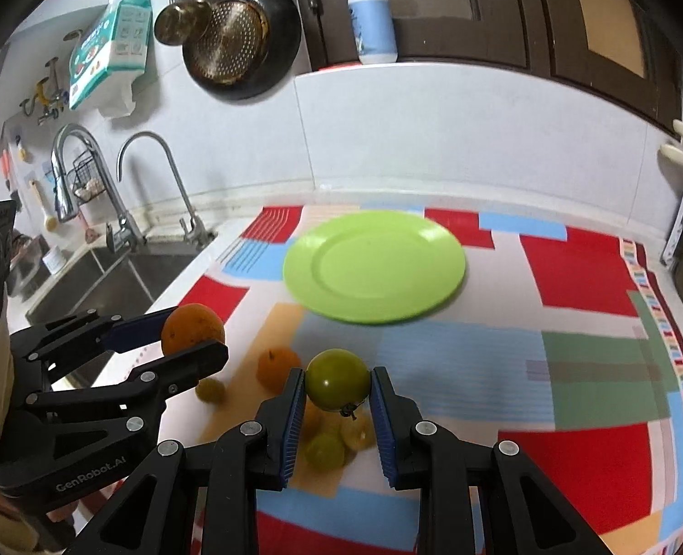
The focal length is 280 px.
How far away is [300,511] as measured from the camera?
14.3 centimetres

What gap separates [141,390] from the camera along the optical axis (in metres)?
0.08

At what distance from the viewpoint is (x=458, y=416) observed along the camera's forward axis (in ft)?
0.61

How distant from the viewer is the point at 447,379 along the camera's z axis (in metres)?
0.21

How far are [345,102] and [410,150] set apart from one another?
0.12m

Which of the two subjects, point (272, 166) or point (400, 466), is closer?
point (400, 466)

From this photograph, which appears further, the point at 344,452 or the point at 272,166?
the point at 272,166

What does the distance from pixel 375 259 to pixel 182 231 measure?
47.1cm

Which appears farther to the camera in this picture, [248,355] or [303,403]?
[248,355]

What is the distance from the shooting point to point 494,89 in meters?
0.28

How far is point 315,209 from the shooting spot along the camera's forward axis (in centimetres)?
46.4

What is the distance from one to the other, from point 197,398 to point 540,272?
42.0 centimetres

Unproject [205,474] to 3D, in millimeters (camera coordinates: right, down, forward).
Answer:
(-37, 53, 56)

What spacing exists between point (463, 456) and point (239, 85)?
0.49 m

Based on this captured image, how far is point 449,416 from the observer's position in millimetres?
187

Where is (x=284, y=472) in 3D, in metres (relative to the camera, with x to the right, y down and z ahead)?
(-0.016, 0.053, 0.062)

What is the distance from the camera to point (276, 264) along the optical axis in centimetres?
38.1
